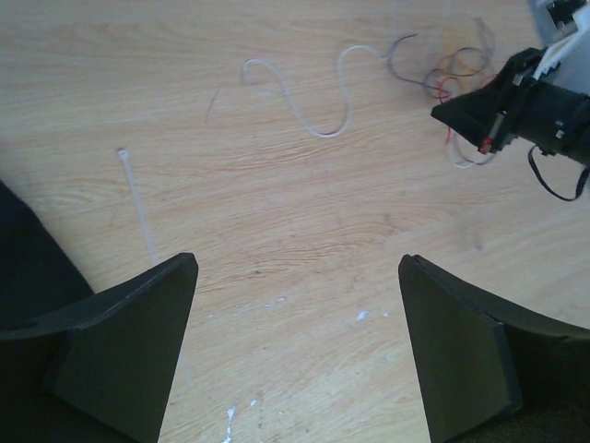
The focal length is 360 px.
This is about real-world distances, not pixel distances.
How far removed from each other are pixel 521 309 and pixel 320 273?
1.137 ft

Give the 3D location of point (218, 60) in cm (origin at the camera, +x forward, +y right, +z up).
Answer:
(41.7, -8.9, 18.8)

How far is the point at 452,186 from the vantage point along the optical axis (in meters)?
0.53

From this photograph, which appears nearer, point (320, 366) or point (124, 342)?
point (124, 342)

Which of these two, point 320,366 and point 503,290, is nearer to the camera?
point 320,366

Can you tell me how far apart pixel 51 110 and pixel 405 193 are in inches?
16.56

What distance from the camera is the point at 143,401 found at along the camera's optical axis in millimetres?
99

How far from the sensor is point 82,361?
72mm

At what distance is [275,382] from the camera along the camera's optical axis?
393 mm

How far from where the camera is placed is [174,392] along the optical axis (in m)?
0.35

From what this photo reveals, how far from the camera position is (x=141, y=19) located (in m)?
0.39

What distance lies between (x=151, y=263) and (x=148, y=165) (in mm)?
101

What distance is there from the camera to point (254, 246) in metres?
0.41

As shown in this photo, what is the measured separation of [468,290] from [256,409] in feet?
1.13

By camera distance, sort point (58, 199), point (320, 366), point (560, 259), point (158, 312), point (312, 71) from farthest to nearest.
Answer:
point (560, 259)
point (312, 71)
point (320, 366)
point (58, 199)
point (158, 312)

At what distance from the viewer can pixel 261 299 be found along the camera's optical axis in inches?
15.74

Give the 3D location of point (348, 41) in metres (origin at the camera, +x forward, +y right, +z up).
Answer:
(0.492, 0.072, 0.249)
